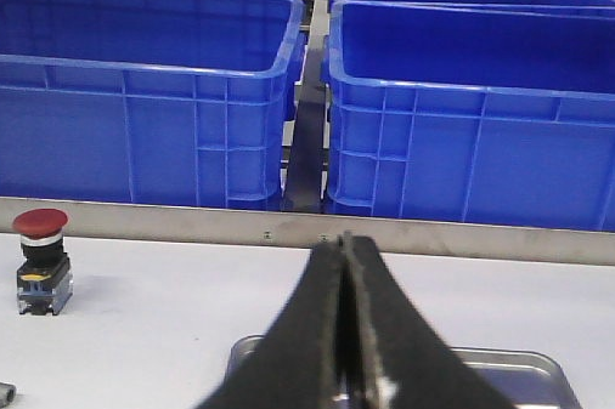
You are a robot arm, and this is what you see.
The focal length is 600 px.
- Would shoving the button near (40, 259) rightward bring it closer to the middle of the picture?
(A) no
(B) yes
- B
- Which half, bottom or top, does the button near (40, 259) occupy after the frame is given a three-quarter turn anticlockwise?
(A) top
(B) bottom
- A
